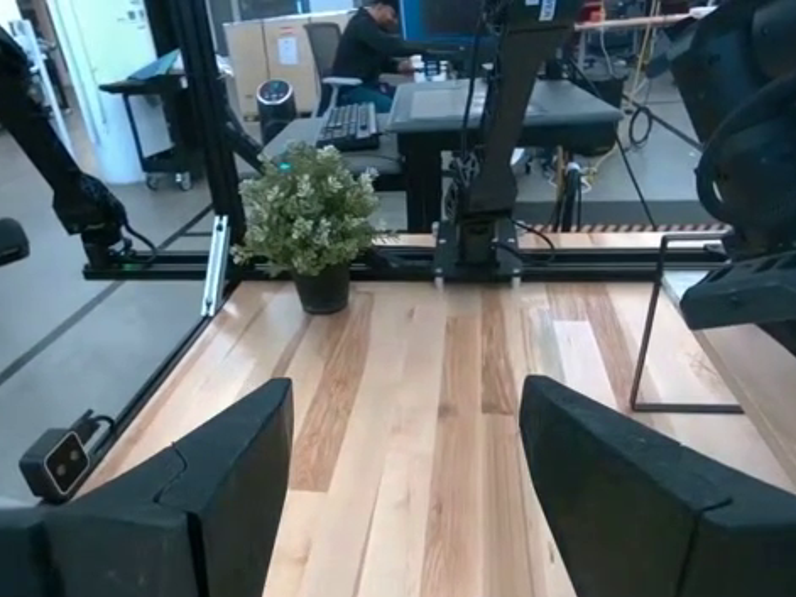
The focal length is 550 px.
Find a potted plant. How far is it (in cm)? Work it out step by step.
Location: (308, 202)
Edges: (274, 273), (346, 170)
Apparent span = √((346 − 274)² + (273 − 170)²) = 126 px
Real span ≈ 15.2 cm
Distance from the camera = focal length × real span ÷ apparent span = 550 × 15.2 ÷ 126 = 66.3 cm
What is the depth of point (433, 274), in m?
0.80
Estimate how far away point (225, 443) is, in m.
0.07
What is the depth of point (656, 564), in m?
0.07
